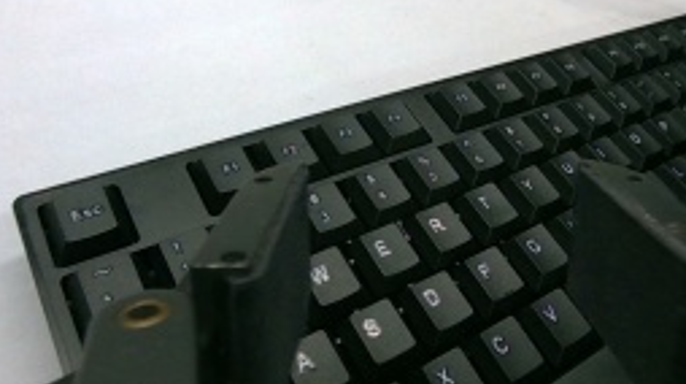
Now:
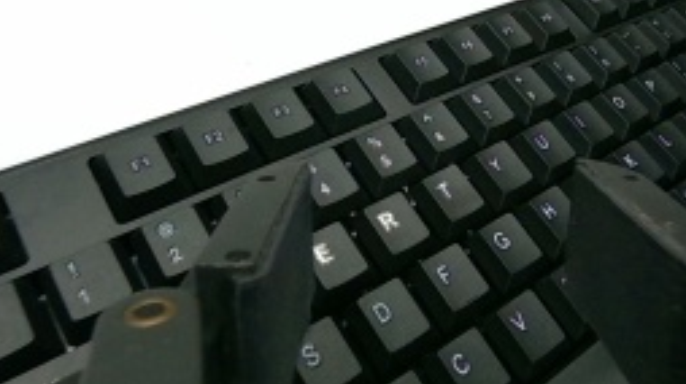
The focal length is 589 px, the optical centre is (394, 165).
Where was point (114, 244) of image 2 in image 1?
[209, 231]
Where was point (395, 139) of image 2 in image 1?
[441, 159]
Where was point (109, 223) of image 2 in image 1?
[203, 214]
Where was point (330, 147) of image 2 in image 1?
[387, 163]
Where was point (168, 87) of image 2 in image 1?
[244, 116]
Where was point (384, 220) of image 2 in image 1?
[433, 224]
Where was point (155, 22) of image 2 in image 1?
[232, 64]
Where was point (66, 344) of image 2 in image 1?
hidden
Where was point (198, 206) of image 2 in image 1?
hidden
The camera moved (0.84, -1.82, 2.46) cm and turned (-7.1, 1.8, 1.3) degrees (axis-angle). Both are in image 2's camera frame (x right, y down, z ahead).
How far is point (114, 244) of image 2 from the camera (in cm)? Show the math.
In image 1: (209, 231)
Lens distortion: small
Corrected for the turn = (209, 231) rotated by (7.1, -1.8, -1.3) degrees = (190, 162)
Disparity in y = 162 - 244 = -82 px
Pixels from centre = 162 - 165 = -3 px
Depth = (focal length · move down - pixels from centre · move ahead) / disparity = (589 · (-1.82) - (-3) · 2.46) / (-82) = (-1071.98 - (-7.38)) / (-82) = -1064.6 / (-82) = 13.0 cm
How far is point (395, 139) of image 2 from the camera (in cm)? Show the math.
In image 1: (441, 159)
Lens distortion: small
Corrected for the turn = (441, 159) rotated by (7.1, -1.8, -1.3) degrees = (422, 85)
Disparity in y = 85 - 139 = -54 px
Pixels from centre = 85 - 165 = -80 px
Depth = (focal length · move down - pixels from centre · move ahead) / disparity = (589 · (-1.82) - (-80) · 2.46) / (-54) = (-1071.98 - (-196.8)) / (-54) = -875.18 / (-54) = 16.2 cm
